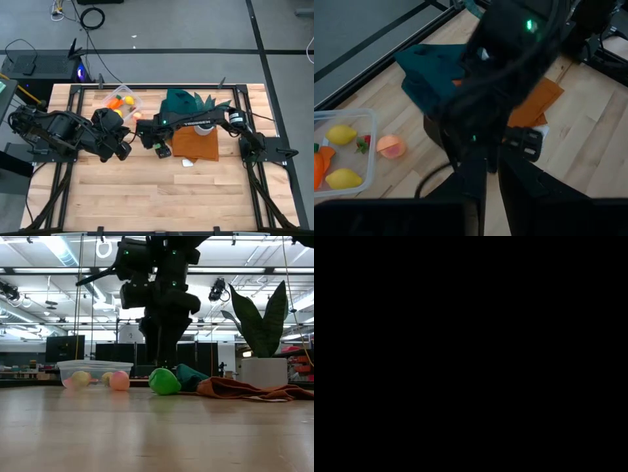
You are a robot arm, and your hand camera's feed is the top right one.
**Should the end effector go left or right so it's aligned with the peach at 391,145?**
Left.

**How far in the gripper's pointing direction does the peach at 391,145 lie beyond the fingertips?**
~0.293 meters.

